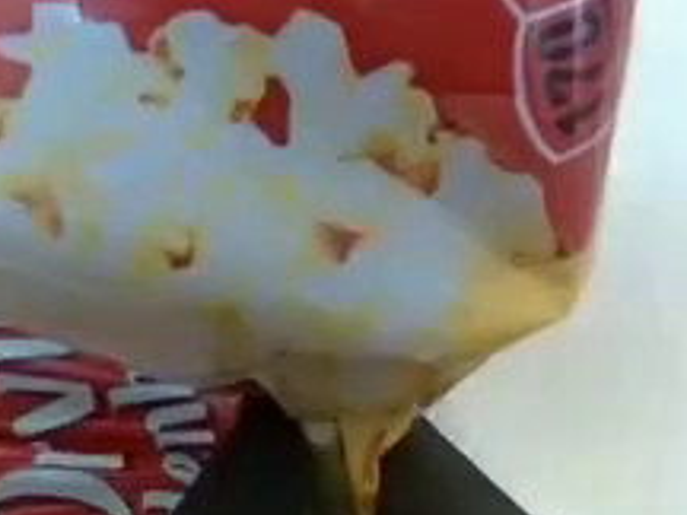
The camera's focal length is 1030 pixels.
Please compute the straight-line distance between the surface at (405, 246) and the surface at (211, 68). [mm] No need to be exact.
I'd say 23 mm.
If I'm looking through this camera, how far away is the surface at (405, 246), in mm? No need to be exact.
Its depth is about 92 mm.
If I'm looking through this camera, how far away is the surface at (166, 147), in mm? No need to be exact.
89 mm, roughly.
